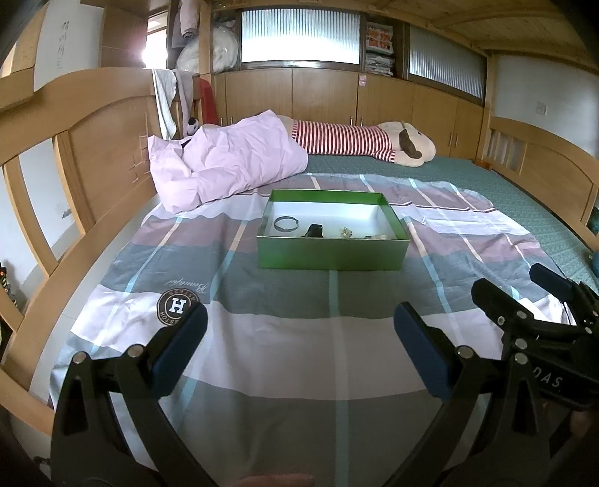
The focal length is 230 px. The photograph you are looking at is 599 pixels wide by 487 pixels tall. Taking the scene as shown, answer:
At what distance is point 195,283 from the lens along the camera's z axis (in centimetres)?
38.3

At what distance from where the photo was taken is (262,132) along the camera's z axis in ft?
2.50

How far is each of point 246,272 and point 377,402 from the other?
30.6cm

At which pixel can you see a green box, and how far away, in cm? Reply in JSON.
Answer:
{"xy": [331, 255], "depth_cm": 39.9}

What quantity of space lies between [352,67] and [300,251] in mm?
1299

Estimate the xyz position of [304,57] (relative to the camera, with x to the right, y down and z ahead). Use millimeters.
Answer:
(27, -1060, 1050)

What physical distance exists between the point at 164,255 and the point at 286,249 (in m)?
0.28

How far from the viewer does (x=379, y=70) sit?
122.4 centimetres

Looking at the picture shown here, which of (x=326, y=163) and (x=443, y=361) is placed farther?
(x=326, y=163)

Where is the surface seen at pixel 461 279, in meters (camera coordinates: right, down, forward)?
(0.332, 0.086, 0.382)

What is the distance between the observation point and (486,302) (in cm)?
10.3

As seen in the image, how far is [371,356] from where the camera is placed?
10.85 inches

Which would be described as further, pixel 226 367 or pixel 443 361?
pixel 226 367

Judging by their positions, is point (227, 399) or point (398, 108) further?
point (398, 108)

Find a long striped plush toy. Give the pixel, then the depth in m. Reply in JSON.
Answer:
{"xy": [356, 141], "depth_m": 1.058}

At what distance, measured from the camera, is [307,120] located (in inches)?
47.76

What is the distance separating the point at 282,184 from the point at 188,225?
34.4 centimetres

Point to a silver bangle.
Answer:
[285, 224]

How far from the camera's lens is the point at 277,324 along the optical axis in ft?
1.06

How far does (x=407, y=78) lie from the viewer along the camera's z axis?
3.548 feet

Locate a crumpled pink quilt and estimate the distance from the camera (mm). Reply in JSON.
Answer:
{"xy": [225, 161], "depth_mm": 653}
